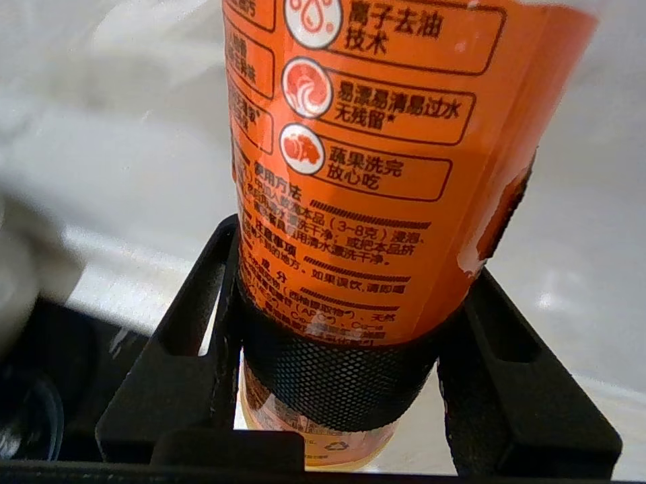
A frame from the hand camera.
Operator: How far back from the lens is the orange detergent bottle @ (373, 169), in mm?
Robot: 54 mm
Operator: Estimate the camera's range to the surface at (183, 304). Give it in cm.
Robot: 8.2 cm
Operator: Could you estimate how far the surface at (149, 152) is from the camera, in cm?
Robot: 35.4 cm
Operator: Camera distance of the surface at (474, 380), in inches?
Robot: 3.0 in
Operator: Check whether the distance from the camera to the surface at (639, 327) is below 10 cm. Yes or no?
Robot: no
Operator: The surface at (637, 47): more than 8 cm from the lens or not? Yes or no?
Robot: yes
